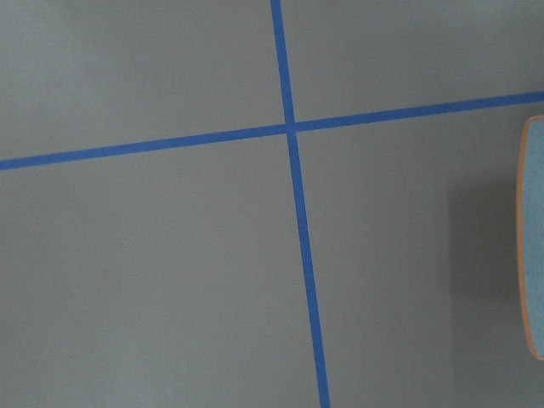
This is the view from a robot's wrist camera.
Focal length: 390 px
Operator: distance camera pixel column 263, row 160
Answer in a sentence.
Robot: Along the camera's viewing axis, pixel column 263, row 160 is 40.8 cm out.
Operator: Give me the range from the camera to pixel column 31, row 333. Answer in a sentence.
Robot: Measured from the camera, pixel column 31, row 333 is 41.4 cm away.
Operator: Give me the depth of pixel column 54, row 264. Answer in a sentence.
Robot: The distance between the camera and pixel column 54, row 264 comes out to 41.5 cm.
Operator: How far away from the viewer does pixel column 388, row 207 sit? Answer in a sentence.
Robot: The depth of pixel column 388, row 207 is 40.2 cm.
